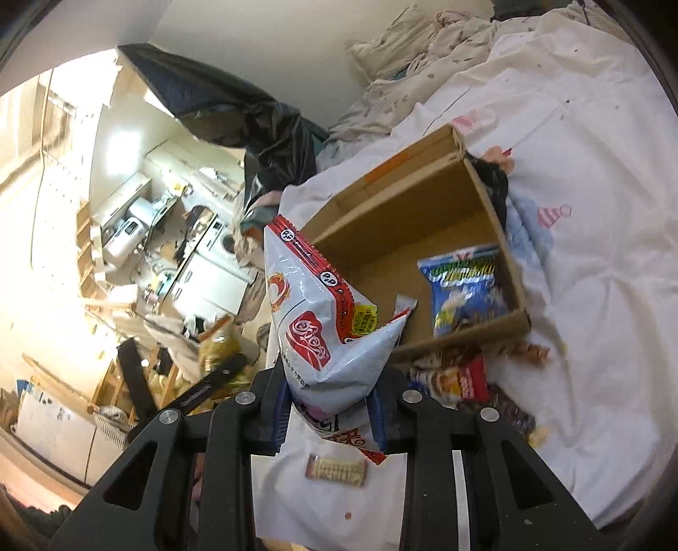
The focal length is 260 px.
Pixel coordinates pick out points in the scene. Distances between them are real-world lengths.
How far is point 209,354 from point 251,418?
0.24 metres

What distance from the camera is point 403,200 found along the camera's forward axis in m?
0.30

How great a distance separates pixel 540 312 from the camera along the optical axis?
202 millimetres

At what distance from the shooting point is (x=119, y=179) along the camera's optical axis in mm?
2294

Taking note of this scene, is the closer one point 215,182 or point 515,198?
point 515,198

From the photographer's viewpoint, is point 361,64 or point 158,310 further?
point 158,310

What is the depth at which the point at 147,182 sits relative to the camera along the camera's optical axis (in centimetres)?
259.6

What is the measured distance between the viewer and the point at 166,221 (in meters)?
2.89

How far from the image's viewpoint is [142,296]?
2309 millimetres

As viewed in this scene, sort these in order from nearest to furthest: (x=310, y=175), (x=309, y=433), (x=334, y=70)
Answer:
1. (x=309, y=433)
2. (x=310, y=175)
3. (x=334, y=70)

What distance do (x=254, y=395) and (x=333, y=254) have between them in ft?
1.14

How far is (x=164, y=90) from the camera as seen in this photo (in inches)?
33.78

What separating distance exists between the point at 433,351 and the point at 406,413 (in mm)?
195

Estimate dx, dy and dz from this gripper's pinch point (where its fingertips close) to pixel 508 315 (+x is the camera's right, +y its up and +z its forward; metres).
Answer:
(0.135, 0.011, 0.034)

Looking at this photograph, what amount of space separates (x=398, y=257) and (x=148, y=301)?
2.80 meters

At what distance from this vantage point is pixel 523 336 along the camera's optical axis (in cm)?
20.7

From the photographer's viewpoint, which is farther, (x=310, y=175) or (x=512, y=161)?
(x=310, y=175)

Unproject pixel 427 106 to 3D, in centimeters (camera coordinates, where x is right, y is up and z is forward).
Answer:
(31.5, 56.0, 65.3)

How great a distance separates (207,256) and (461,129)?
2839 mm

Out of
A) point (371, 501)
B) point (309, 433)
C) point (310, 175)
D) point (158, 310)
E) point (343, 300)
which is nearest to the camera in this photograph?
point (343, 300)

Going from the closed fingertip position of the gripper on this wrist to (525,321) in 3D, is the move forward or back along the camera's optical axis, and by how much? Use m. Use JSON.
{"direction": "forward", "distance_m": 0.043}

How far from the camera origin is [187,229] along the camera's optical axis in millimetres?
2908

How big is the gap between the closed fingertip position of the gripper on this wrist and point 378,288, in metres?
0.29

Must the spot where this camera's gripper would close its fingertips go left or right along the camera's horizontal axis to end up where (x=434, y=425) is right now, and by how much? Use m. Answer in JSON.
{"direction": "right", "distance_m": 0.029}

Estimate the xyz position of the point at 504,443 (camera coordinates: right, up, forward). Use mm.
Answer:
(49, -45, 50)

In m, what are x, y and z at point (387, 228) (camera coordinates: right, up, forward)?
(0.082, 0.075, 0.351)

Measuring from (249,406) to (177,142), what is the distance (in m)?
4.01
